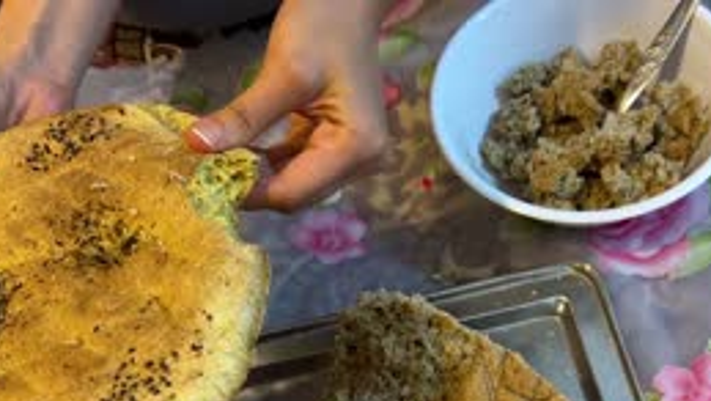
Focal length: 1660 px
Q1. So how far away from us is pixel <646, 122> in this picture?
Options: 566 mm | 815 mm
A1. 815 mm

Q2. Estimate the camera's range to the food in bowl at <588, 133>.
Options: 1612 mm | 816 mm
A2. 816 mm

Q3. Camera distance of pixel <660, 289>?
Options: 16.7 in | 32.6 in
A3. 32.6 in

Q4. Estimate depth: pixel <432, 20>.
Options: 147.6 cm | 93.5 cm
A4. 93.5 cm

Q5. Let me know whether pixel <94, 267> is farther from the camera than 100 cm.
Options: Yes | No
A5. No

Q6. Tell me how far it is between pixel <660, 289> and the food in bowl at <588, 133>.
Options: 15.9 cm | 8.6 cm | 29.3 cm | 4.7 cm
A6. 8.6 cm

